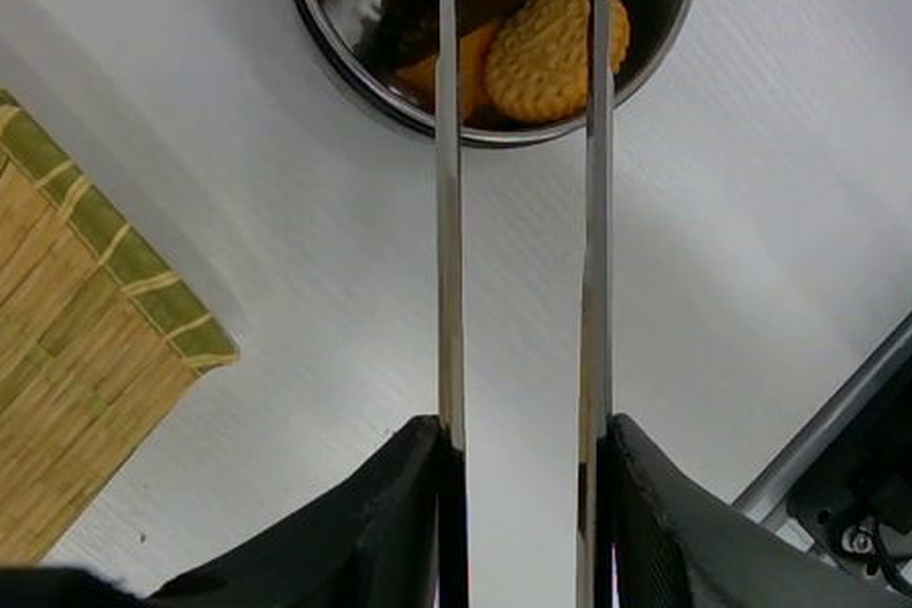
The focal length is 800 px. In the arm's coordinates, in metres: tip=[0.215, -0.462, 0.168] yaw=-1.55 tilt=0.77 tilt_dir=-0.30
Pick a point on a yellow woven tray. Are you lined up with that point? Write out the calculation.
Yellow woven tray: at (31, 336)
Spot straight below the gripper: (406, 328)
Gap right in the picture ~ -0.118 m
Gap up in the picture ~ 0.006 m
Picture right, in the arm's axes = (cos(yaw), sin(yaw)) = (cos(-1.55), sin(-1.55)) = (0.021, -1.000)
Picture up, in the arm's axes = (-sin(yaw), cos(yaw)) = (1.000, 0.021)
Move = gap right * picture right + gap up * picture up = -0.118 * (0.021, -1.000) + 0.006 * (1.000, 0.021) = (0.004, 0.118) m
Target = tip + move = (0.215, -0.462) + (0.004, 0.118) = (0.219, -0.344) m
Length of the move = sqrt(0.004**2 + 0.118**2) = 0.118 m
Lined up (within 0.02 m)? 0.118 >= 0.02, so no
